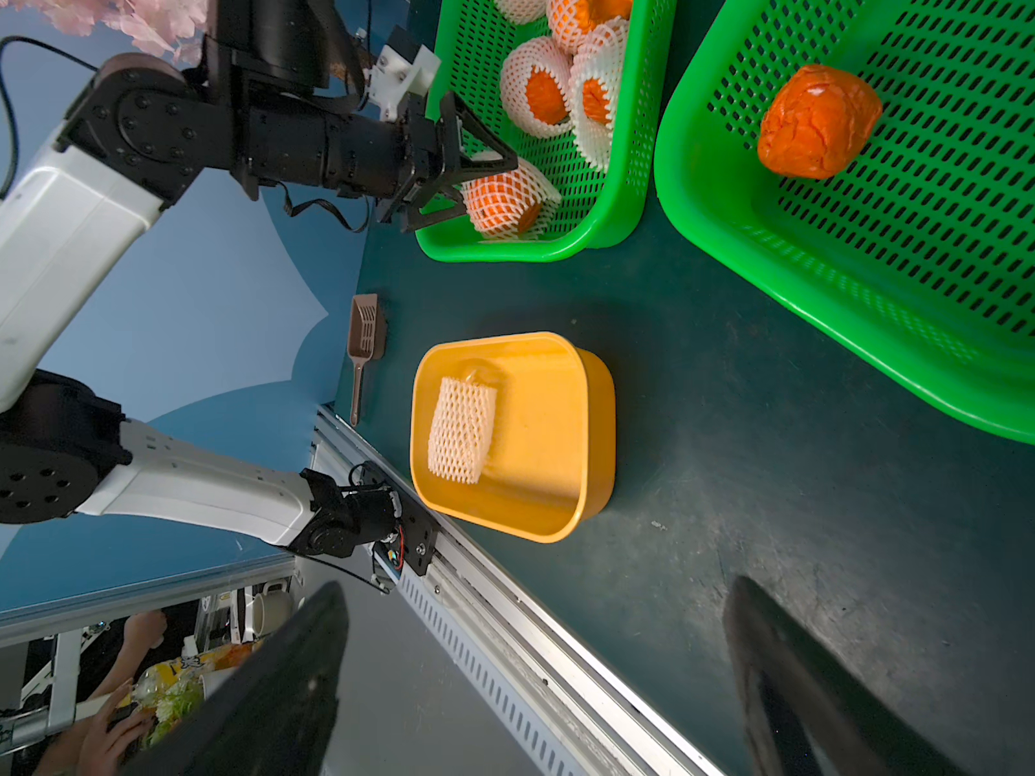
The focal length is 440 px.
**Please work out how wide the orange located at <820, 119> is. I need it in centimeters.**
5.7cm

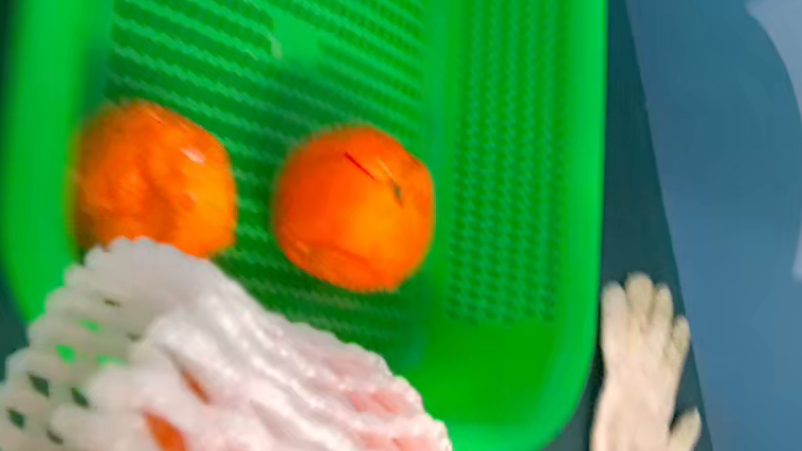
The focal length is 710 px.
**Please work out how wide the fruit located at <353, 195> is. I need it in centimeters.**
7.2cm

